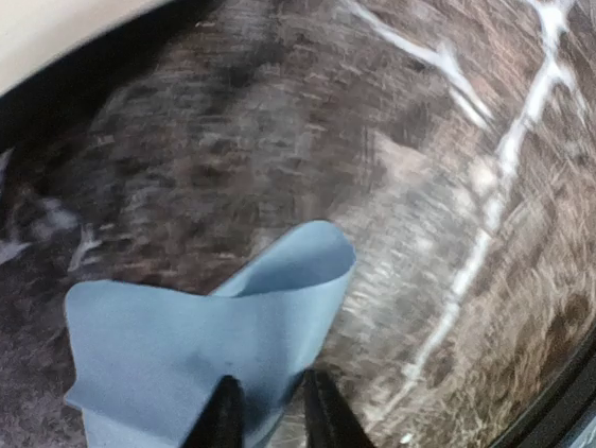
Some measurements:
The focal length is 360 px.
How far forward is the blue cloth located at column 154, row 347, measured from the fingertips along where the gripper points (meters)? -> 0.018
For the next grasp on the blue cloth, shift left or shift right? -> left
